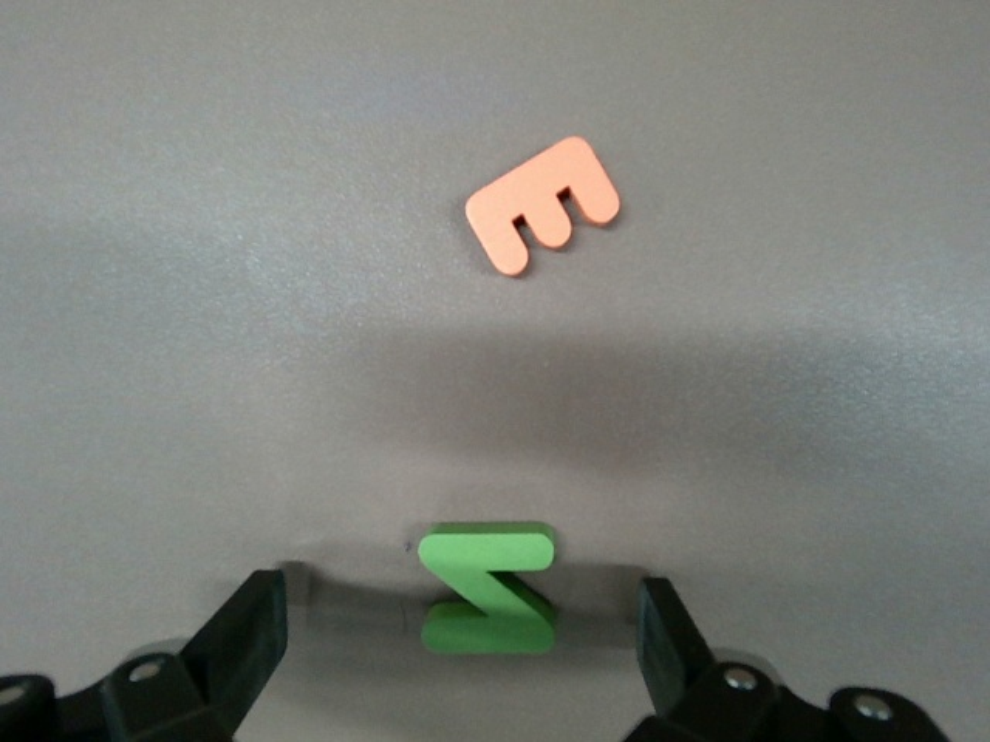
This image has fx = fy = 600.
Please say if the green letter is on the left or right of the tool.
Right

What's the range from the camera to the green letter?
5.6 inches

